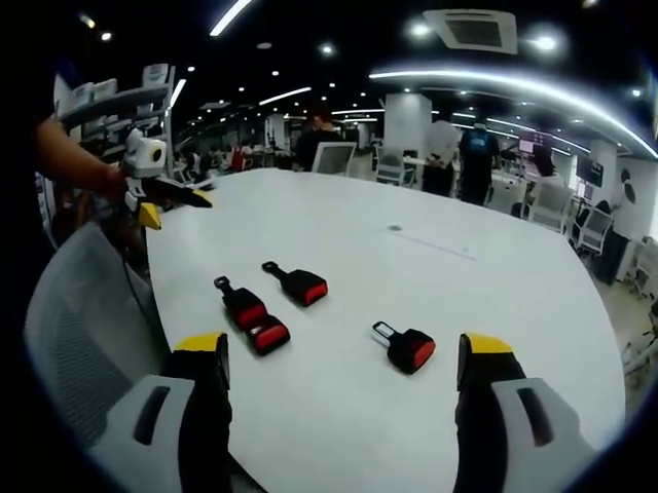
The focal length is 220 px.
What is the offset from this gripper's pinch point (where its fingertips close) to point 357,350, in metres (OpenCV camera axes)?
(0.023, 0.077, 0.131)

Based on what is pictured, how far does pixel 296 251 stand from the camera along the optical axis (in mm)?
497

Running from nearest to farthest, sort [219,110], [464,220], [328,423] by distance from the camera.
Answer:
[328,423]
[464,220]
[219,110]

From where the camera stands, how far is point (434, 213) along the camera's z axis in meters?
0.799

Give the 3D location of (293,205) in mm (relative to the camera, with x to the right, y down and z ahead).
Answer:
(-162, -143, 808)

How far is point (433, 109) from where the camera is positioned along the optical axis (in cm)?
426.0

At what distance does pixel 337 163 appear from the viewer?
5.276 ft

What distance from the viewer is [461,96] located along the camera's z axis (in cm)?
371.2

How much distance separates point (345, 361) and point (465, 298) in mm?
250

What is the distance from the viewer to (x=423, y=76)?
11.035 feet

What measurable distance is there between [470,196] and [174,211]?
2840 millimetres

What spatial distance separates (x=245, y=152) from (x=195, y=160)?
129.5cm

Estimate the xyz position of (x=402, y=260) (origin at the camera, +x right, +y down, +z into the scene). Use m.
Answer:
(0.147, 0.037, 0.469)

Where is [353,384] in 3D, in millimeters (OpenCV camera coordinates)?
(19, 161, 210)

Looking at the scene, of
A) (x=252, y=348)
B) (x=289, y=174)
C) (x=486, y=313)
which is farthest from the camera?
(x=289, y=174)

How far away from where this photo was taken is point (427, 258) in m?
0.479

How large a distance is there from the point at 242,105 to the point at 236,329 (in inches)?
263.56

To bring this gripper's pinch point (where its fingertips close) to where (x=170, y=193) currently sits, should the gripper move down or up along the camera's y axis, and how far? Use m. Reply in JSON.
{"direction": "up", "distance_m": 0.149}

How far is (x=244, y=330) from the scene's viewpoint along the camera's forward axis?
26.4 cm

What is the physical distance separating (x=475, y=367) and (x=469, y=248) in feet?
1.842

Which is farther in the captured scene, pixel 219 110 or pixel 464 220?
pixel 219 110

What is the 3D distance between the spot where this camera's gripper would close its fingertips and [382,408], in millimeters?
135

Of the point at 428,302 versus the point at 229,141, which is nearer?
the point at 428,302

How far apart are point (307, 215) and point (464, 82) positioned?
5.049 m

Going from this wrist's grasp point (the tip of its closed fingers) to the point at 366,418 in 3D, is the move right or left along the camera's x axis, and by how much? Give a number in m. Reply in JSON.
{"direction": "right", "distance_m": 0.027}

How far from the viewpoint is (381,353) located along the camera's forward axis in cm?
25.1
